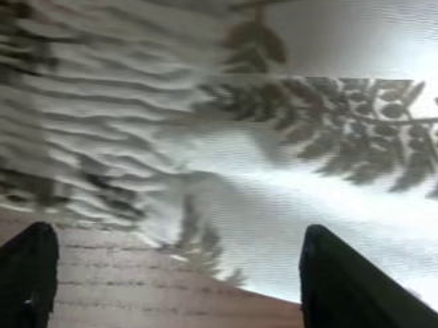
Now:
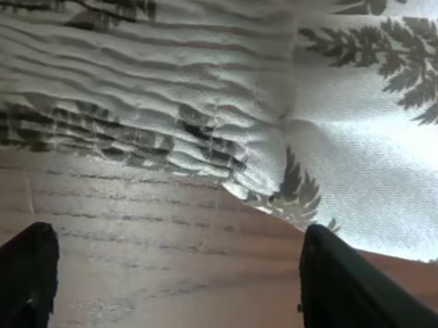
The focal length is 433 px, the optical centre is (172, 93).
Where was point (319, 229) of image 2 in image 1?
on the gripper
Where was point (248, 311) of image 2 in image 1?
out of view
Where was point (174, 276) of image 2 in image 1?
out of view
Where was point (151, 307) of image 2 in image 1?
out of view
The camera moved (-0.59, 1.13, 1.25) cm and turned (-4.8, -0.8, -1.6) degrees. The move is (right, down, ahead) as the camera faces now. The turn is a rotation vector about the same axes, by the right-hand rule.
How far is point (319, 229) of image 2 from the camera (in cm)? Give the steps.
In image 1: it moves with the camera, so can't triangulate
Estimated depth ≈ 8.8 cm
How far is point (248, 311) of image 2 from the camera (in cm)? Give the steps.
In image 1: out of view, so can't triangulate
Estimated depth ≈ 15.9 cm
